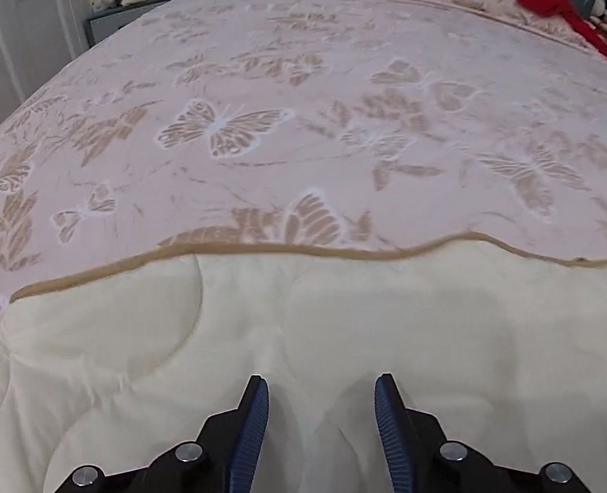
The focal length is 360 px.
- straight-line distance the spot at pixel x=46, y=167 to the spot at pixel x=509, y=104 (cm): 57
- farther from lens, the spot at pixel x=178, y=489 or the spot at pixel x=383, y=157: spot at pixel x=383, y=157
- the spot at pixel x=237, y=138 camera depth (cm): 32
